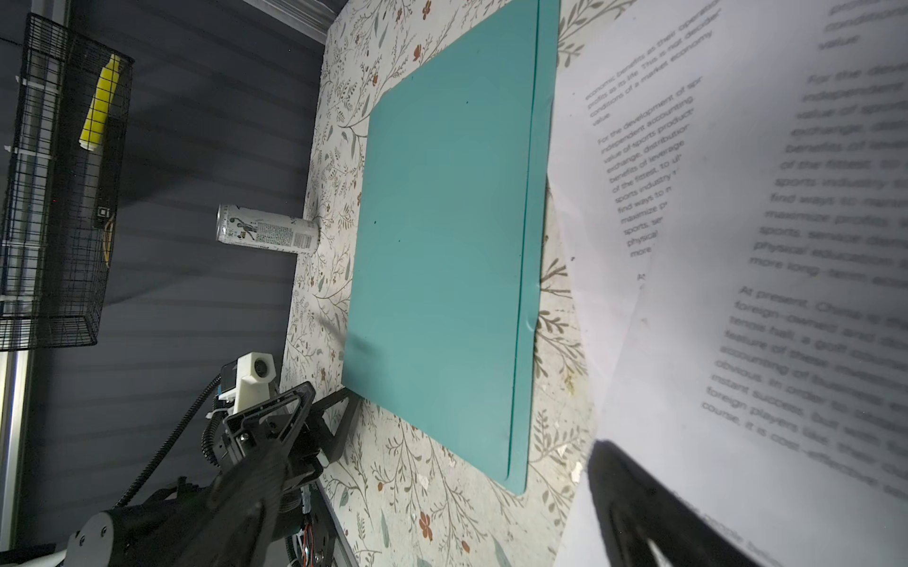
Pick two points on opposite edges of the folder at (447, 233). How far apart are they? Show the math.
True size ~ 32.3 cm
Edge pixels: (433, 439), (462, 35)
Apparent size = sqrt((462 - 433)**2 + (439 - 35)**2) = 405 px
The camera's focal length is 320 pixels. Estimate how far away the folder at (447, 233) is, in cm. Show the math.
Distance from the camera = focal length * true size / apparent size = 320 * 32.3 / 405 = 25.5 cm
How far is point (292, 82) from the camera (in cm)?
66.0
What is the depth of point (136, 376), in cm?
57.6
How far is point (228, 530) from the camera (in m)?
0.070
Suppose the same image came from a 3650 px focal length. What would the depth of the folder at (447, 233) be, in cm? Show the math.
Distance from the camera = focal length * true size / apparent size = 3650 * 32.3 / 405 = 291.1 cm
